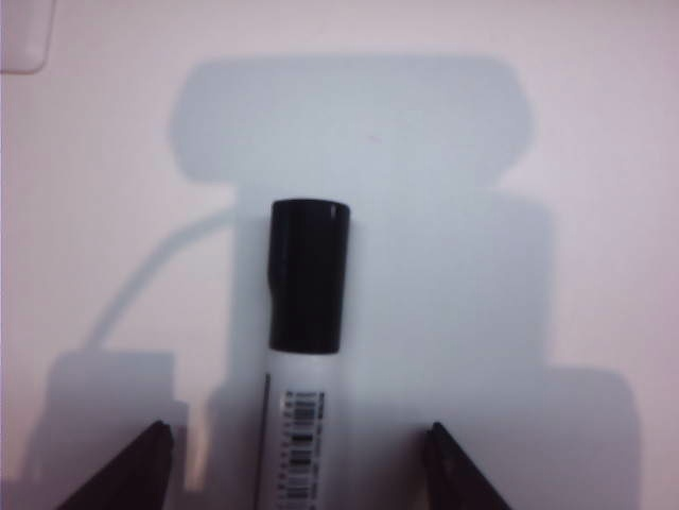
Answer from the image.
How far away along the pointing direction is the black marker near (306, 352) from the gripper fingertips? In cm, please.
1.0 centimeters.

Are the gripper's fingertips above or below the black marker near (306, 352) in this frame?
Below.

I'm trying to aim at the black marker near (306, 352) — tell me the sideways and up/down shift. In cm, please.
0.1 centimeters to the right, then 1.5 centimeters up.

